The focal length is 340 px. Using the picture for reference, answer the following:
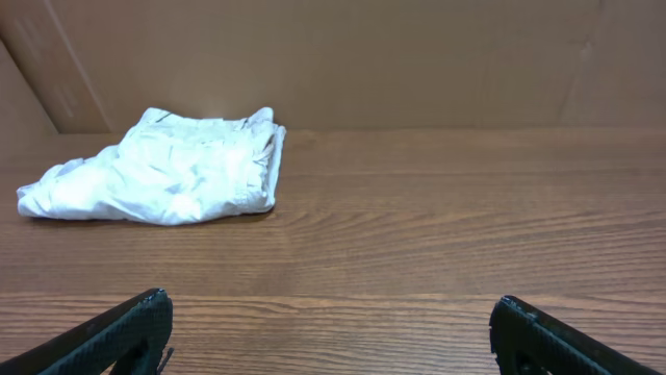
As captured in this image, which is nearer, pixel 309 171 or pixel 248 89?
pixel 309 171

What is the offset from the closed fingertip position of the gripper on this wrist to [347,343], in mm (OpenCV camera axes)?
(11, 84, 160)

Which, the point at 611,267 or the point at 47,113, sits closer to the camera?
the point at 611,267

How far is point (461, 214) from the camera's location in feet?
1.27

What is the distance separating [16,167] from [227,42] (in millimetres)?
378

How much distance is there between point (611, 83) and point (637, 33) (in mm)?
74

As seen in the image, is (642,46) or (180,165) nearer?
(180,165)

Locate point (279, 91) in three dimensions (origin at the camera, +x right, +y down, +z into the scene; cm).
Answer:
(-9.1, -16.2, 56.6)

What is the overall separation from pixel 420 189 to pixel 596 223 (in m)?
0.19

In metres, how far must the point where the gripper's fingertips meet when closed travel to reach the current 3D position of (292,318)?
0.20

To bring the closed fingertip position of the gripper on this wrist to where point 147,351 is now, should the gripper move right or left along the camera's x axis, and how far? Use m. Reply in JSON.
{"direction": "left", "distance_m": 0.046}

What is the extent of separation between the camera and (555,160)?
0.48m

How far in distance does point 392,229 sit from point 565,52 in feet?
1.38

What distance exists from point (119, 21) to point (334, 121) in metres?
0.37

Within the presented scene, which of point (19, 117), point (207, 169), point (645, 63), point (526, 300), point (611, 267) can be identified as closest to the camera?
point (526, 300)

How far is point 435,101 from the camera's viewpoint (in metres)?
0.57

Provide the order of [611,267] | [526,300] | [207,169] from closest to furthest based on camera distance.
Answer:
[526,300] < [611,267] < [207,169]

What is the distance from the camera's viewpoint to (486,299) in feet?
0.94

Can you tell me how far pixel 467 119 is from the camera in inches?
22.94

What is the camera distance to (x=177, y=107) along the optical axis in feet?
1.94

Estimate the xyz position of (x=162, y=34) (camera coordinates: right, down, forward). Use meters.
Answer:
(-0.266, -0.238, 0.521)

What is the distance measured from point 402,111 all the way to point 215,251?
0.39 metres

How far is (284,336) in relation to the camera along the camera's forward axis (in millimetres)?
261

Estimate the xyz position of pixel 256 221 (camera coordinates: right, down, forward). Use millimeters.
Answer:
(-88, 38, 384)

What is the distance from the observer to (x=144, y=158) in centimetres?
44.3

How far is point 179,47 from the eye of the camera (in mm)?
531

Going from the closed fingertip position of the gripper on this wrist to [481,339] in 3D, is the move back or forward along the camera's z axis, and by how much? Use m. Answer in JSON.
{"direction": "forward", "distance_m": 0.159}
